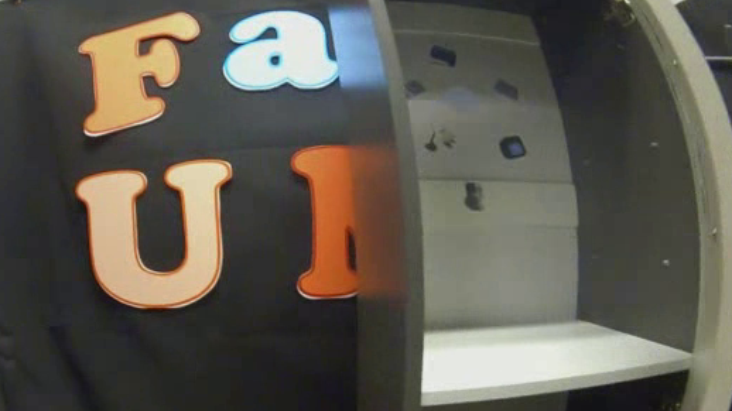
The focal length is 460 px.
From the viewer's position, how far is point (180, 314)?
32.31 inches

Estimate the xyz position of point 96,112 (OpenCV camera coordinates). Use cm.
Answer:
(-56.4, -26.4, 86.8)

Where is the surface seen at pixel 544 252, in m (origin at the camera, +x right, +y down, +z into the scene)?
(0.306, 0.071, 0.731)

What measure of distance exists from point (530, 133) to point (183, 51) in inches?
28.91

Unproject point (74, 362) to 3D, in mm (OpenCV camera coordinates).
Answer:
(-632, 375, 795)

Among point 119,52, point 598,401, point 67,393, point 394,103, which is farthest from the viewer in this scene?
point 119,52

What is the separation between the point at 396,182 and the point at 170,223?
0.609 metres

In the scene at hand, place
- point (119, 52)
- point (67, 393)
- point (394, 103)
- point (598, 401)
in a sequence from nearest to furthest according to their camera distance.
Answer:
point (394, 103)
point (598, 401)
point (67, 393)
point (119, 52)

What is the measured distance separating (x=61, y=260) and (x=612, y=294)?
1059 millimetres

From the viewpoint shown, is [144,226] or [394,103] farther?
[144,226]

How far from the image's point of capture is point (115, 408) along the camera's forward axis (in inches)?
30.73

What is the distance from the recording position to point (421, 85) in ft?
2.478

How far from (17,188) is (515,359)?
1015 millimetres

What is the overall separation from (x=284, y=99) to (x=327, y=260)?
387 mm

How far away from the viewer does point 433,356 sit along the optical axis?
1.638 ft

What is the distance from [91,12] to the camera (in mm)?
909

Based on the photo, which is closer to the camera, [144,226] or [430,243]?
[430,243]

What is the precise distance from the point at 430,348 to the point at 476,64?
553 mm

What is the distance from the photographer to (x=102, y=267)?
0.817 m

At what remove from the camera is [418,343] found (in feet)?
1.207

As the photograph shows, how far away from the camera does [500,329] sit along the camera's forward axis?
26.19 inches

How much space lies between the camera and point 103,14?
913 mm

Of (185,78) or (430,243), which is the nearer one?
(430,243)
